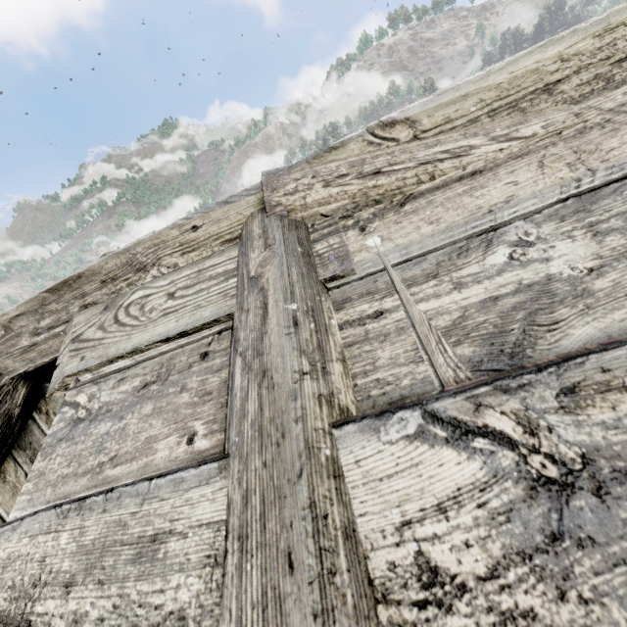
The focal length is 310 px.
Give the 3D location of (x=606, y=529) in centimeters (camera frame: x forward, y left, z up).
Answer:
(50, -47, -35)

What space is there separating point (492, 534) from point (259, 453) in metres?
0.51

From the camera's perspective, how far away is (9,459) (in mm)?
2135

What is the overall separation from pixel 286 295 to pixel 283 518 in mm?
684

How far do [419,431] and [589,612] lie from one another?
0.34m

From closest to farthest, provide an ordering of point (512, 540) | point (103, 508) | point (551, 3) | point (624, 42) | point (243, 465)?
1. point (512, 540)
2. point (243, 465)
3. point (103, 508)
4. point (624, 42)
5. point (551, 3)

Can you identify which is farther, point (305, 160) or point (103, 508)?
point (305, 160)

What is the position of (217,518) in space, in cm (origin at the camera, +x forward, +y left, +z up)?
(79, 24, -52)

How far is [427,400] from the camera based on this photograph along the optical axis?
739 mm

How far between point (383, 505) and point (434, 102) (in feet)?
5.20

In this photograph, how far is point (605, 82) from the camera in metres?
1.32

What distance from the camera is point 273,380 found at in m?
0.90

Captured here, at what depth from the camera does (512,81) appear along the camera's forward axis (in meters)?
1.35

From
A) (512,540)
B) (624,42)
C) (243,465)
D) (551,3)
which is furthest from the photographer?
(551,3)

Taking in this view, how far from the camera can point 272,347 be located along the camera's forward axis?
0.99 metres

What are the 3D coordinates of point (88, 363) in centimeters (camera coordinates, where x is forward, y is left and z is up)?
(153, 110, -25)

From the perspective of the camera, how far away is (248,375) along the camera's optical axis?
3.19ft

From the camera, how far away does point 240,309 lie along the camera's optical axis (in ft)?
4.06

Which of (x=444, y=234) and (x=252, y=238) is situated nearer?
(x=444, y=234)

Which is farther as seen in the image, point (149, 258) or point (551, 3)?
point (551, 3)

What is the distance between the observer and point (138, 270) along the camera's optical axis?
1.83m

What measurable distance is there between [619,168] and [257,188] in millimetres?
1444

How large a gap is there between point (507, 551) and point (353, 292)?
2.68ft
